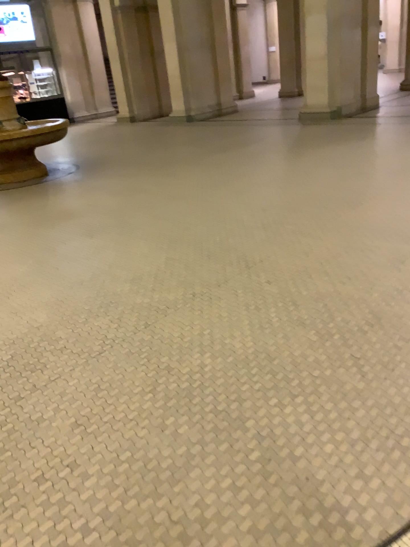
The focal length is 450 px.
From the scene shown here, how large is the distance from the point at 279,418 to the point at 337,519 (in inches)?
18.8

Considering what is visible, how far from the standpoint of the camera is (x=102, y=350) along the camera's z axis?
8.05 ft

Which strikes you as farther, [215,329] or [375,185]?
[375,185]

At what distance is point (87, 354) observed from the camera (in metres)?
2.43

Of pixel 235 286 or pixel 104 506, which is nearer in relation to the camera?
pixel 104 506

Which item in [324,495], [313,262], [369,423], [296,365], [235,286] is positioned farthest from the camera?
[313,262]

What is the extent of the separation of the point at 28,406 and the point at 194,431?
0.83 m

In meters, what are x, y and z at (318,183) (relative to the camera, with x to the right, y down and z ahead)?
(1.26, -0.93, 4.99)

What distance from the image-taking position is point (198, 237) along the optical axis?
3920mm

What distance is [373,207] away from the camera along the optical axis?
410cm

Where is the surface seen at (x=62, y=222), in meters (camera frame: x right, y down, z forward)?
(-1.52, -0.48, 4.82)

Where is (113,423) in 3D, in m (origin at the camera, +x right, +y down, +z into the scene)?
(-0.39, 0.66, 1.92)

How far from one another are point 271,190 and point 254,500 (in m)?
3.86

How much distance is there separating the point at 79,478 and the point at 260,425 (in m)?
0.72

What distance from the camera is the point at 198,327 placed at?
2.56 meters

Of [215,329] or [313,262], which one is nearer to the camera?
[215,329]

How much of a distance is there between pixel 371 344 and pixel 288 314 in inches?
20.1

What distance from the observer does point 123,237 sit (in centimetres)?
415

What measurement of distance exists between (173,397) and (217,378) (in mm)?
233

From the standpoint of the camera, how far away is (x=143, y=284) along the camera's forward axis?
3.16 metres

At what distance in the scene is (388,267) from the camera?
2945 mm

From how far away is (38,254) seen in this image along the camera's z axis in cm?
400

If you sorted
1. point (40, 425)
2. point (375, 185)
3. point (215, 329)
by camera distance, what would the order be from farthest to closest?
1. point (375, 185)
2. point (215, 329)
3. point (40, 425)
